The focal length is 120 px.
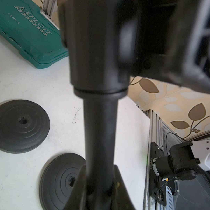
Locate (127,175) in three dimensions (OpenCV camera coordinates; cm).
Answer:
(6.6, 19.7, 35.4)

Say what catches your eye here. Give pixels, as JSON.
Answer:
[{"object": "black stand pole", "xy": [100, 127]}]

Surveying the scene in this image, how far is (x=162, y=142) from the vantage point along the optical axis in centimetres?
55.9

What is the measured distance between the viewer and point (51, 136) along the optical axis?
10.90 inches

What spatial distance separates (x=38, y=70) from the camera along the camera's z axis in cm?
34.7

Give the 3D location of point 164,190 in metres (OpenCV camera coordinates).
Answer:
(0.198, 0.266, 0.401)

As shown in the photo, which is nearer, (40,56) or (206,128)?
(40,56)

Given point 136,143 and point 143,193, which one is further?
point 136,143

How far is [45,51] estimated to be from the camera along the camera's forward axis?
0.326m

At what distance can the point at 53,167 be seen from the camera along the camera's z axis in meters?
0.236

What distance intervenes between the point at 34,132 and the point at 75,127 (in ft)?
0.354

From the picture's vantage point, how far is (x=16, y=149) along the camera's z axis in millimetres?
214

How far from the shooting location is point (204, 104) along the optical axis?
578 millimetres

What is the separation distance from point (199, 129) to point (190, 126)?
0.149 ft

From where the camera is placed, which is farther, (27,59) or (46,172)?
(27,59)

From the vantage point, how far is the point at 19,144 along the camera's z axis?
0.714 feet

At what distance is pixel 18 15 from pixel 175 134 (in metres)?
0.857

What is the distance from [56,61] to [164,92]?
521 millimetres
